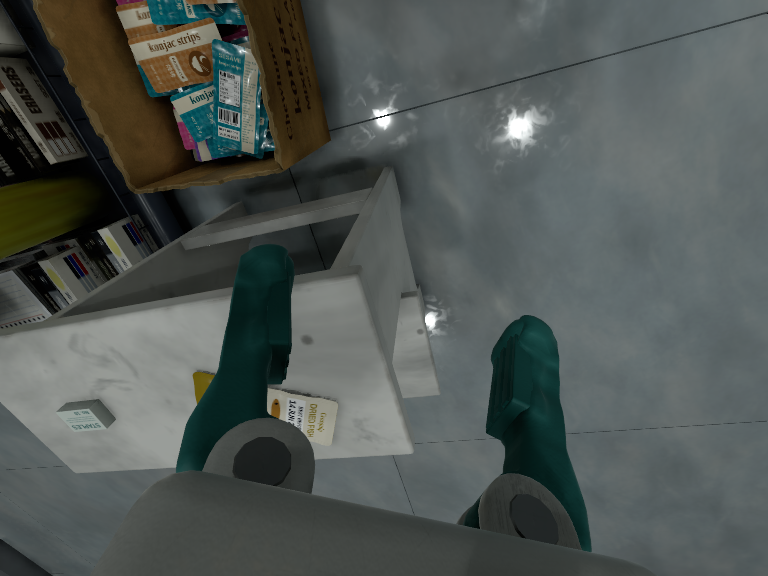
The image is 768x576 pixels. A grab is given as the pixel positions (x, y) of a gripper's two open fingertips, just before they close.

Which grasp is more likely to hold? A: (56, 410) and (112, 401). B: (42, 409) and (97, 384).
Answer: A

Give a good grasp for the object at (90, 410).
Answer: [[72, 393], [105, 430]]

